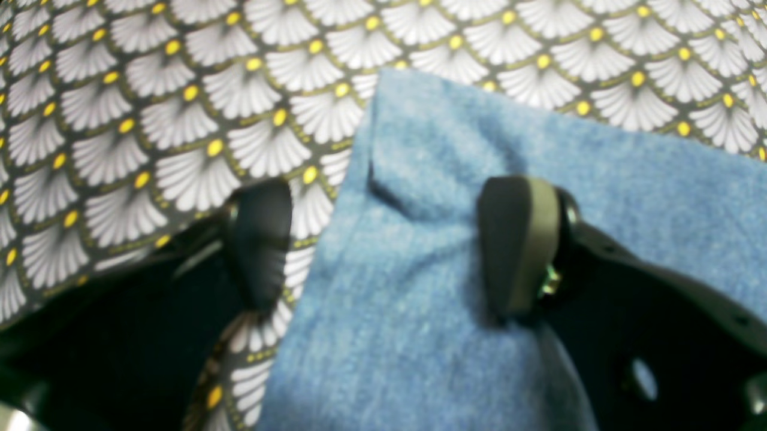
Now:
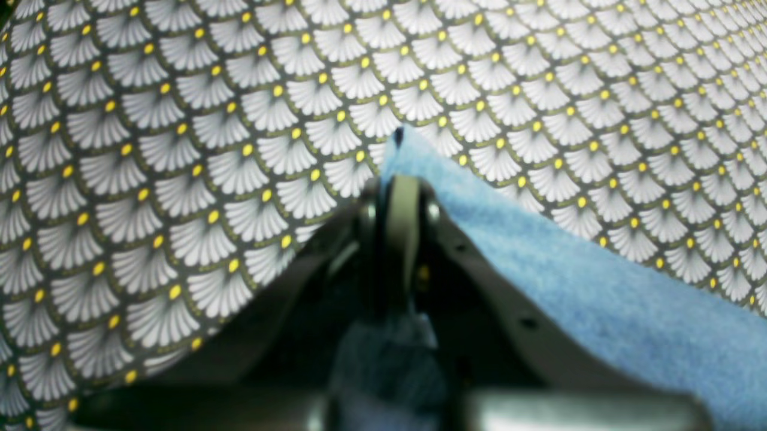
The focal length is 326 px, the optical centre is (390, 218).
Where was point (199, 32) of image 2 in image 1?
[4, 258]
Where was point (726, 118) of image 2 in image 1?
out of view
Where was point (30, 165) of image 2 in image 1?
out of view
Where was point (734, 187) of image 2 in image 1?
out of view
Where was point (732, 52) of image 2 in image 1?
out of view
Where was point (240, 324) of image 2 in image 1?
on the gripper
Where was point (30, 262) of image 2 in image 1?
out of view
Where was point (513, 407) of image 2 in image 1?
moved
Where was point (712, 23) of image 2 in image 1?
out of view
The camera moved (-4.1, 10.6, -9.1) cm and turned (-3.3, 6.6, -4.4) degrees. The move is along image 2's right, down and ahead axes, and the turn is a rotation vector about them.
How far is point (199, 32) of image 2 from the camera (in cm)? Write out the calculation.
Match in image 1: (4, 258)
Lens distortion: too large to triangulate
Depth ≈ 19.0 cm
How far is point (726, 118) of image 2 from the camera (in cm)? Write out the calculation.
Match in image 1: out of view, so can't triangulate
Depth ≈ 23.5 cm
